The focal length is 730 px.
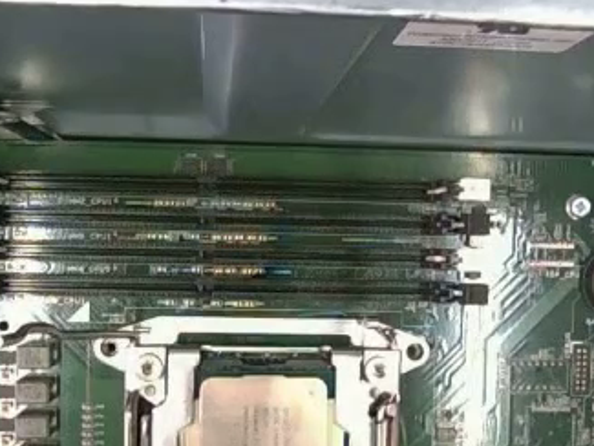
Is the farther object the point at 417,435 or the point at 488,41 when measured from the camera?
the point at 417,435

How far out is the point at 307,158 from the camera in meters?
0.225

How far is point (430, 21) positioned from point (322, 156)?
14.7 centimetres

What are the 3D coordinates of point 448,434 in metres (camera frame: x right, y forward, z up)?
(0.048, 0.228, -0.067)

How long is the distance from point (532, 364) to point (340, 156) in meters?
0.090

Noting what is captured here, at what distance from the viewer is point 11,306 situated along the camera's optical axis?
213mm

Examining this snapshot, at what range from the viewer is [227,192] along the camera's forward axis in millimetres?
221

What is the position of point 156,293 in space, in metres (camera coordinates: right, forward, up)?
(-0.043, 0.218, -0.021)

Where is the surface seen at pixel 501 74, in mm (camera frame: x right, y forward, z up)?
(39, 144, 29)

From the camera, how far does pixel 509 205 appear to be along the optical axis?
233 mm

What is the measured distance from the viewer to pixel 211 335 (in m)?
0.218

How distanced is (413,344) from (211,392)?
65mm

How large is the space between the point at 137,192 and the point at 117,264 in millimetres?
22

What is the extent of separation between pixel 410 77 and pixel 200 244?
0.095 metres

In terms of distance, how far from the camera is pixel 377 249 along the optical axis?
0.738ft

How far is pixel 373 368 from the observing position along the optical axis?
0.220m

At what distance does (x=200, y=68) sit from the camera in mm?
147

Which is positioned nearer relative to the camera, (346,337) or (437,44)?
(437,44)

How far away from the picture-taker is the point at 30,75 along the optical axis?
0.526 feet

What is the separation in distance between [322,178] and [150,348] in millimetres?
73
